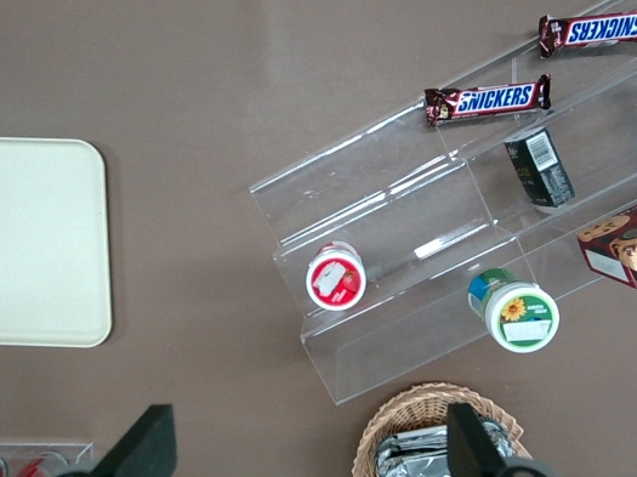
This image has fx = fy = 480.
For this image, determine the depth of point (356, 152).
55.6 centimeters.
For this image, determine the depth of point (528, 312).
33.3 centimeters.
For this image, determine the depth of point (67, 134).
58.6 centimeters.
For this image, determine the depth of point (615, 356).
57.6 centimeters.
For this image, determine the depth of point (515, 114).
52.8 centimeters.
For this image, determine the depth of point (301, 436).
62.5 centimeters.
